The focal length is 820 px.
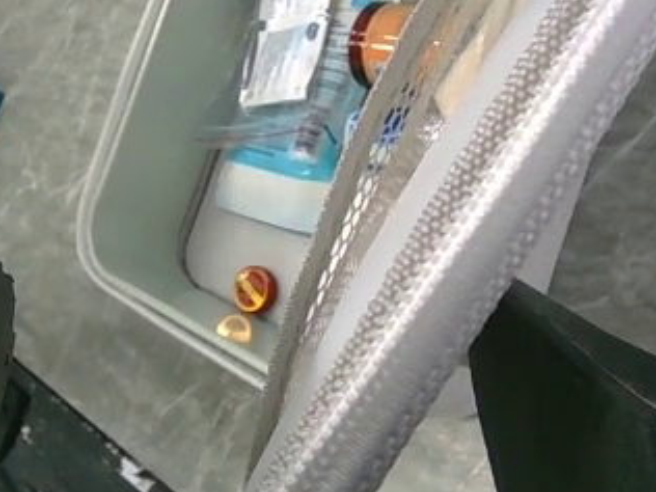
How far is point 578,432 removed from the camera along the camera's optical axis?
9.8 centimetres

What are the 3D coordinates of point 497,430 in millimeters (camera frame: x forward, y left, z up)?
(132, -26, -28)

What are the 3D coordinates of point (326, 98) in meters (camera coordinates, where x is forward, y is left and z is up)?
(0.417, 0.001, 0.076)

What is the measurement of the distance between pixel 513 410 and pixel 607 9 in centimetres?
6.0

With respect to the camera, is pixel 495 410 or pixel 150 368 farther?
pixel 150 368

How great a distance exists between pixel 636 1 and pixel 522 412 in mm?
58

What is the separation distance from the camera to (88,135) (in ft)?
1.891

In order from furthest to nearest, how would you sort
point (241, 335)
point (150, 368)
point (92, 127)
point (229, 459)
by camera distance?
point (92, 127) > point (150, 368) > point (229, 459) > point (241, 335)

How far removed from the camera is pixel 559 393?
4.10 inches

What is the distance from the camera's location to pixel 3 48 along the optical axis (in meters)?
0.663

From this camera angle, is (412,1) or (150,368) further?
(150,368)

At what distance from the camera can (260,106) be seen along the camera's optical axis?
44.0 cm

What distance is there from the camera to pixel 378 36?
0.381m

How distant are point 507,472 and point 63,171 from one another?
0.517 metres

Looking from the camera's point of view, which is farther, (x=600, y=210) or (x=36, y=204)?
(x=36, y=204)

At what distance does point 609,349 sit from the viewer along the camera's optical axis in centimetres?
10.4

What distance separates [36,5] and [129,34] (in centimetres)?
13.5

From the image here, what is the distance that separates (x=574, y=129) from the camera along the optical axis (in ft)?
0.306

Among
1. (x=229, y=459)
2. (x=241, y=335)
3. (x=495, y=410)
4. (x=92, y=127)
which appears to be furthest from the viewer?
(x=92, y=127)

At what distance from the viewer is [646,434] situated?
8.1cm

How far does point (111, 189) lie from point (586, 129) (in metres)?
0.375

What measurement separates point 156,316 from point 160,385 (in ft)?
0.377

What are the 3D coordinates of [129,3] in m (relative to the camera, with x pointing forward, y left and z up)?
(0.575, 0.145, 0.177)
